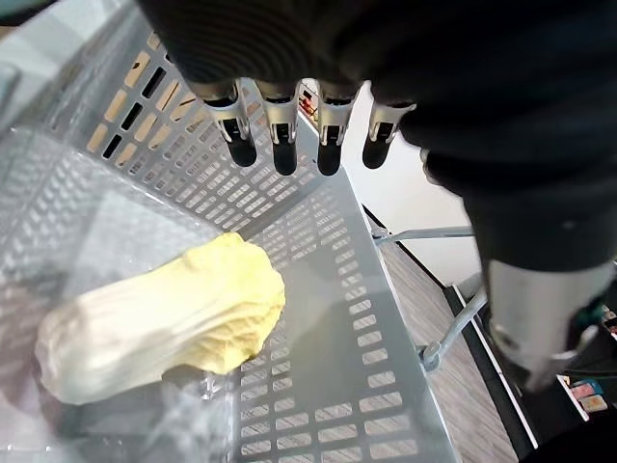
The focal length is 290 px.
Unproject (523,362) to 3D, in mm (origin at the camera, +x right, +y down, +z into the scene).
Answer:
(88, 52, 125)

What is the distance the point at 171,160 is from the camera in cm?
29.6

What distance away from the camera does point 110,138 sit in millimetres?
265

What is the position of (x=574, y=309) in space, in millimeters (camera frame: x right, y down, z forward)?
(85, 23, 97)

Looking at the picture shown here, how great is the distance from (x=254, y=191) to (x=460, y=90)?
29.9 centimetres

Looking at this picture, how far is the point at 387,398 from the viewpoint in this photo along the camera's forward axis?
0.198 metres

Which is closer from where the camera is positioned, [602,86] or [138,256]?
[602,86]

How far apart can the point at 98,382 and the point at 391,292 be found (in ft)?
0.647

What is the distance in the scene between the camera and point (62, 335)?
0.497 feet

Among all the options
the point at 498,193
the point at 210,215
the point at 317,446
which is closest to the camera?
the point at 498,193

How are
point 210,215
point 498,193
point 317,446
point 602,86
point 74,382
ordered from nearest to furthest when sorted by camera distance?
point 602,86
point 498,193
point 74,382
point 317,446
point 210,215

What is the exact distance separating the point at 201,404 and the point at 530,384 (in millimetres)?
246

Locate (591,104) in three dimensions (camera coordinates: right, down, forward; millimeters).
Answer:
(52, -26, 55)

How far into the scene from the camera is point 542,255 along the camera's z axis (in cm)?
8.4

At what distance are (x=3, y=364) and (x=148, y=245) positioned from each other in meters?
0.144

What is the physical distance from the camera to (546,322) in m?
0.104

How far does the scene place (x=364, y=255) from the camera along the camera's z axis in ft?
0.868

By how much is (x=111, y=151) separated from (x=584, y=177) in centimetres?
34.0

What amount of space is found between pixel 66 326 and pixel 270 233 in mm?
224

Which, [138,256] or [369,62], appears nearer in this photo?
[369,62]

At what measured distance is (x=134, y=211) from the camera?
29.2cm

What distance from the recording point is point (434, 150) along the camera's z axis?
3.07 inches
